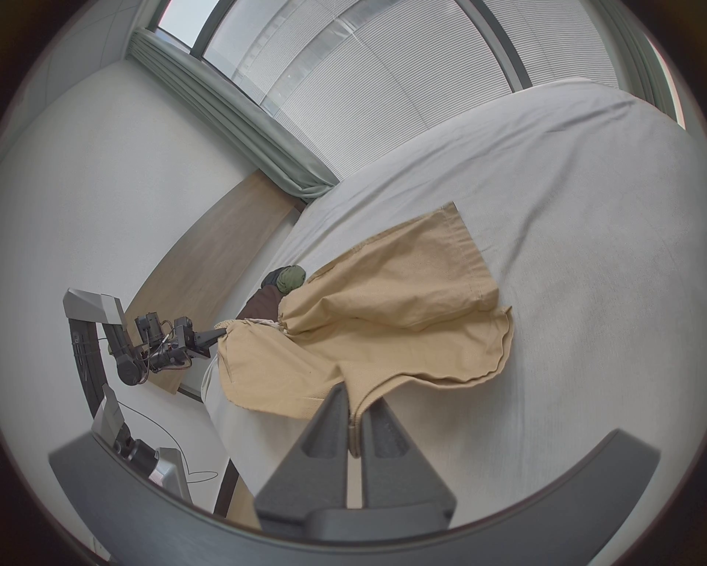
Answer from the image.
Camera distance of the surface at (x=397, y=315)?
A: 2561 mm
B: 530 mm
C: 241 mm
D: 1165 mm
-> C: 241 mm
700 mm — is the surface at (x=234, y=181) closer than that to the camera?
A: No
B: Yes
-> A: No
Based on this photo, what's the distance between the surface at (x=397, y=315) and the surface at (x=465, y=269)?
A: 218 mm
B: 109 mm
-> B: 109 mm
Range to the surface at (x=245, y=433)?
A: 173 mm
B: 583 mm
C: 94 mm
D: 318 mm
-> D: 318 mm
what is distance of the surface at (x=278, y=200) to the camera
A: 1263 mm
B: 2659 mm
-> A: 1263 mm
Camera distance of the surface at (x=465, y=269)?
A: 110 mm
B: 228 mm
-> B: 228 mm
